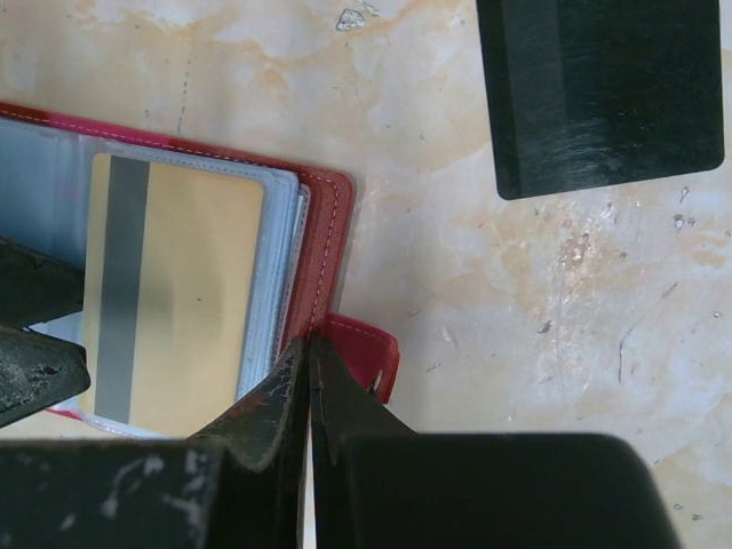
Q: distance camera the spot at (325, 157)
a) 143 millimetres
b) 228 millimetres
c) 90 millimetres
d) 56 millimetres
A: a
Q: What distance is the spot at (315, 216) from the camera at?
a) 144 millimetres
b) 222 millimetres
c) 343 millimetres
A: a
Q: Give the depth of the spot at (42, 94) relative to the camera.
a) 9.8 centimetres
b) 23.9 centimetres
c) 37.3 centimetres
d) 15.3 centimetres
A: d
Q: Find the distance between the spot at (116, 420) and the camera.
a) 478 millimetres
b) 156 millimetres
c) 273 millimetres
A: b
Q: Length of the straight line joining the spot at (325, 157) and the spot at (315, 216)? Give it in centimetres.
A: 1.7 centimetres
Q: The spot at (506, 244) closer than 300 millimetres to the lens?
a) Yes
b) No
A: a
